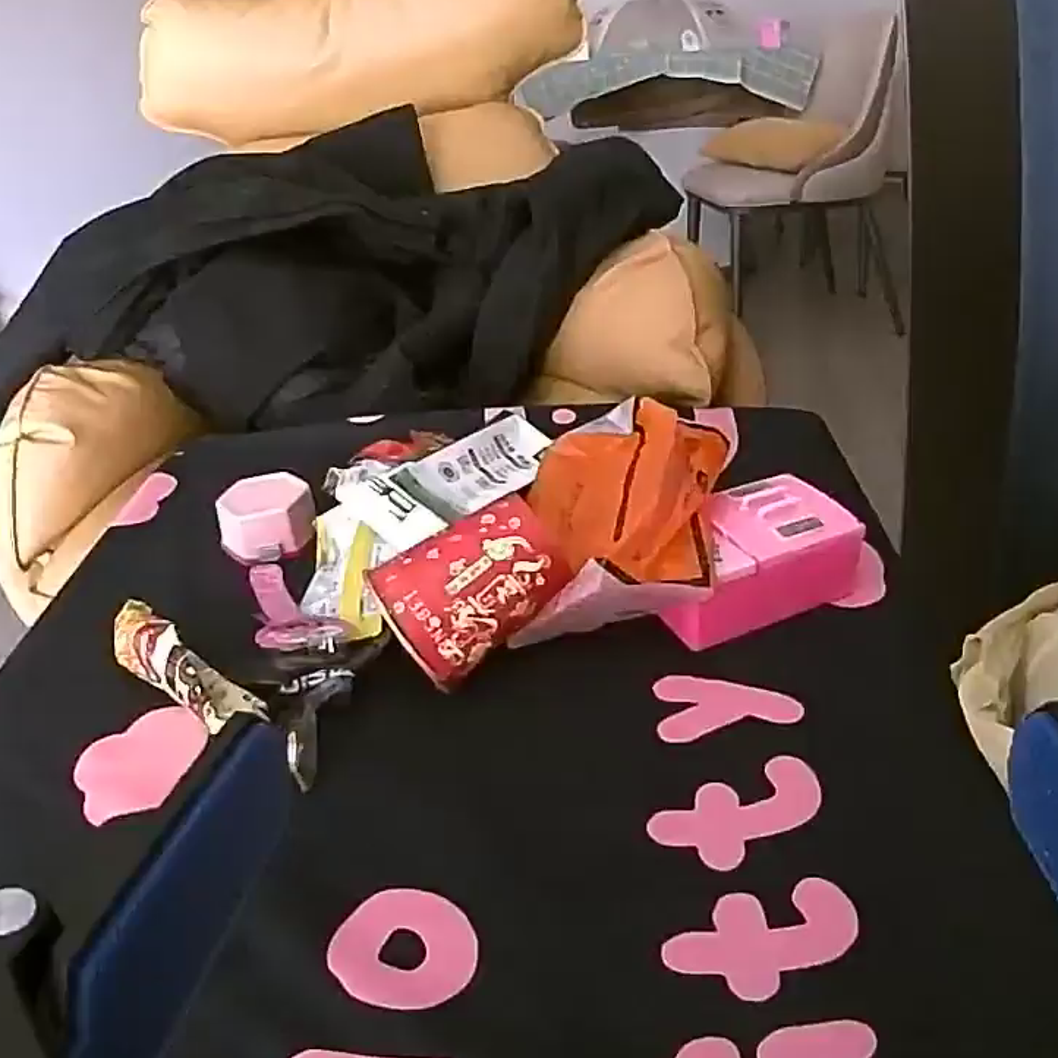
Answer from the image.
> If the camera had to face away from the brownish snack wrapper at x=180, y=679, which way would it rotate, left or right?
right
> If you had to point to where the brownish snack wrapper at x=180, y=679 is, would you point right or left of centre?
left
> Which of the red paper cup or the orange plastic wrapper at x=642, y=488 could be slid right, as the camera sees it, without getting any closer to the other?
the orange plastic wrapper
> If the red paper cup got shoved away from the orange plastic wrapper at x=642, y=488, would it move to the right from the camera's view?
no
